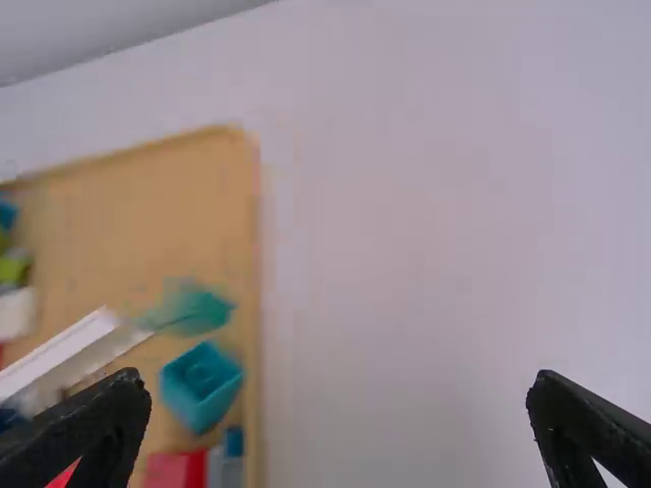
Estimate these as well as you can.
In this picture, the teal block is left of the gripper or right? Left
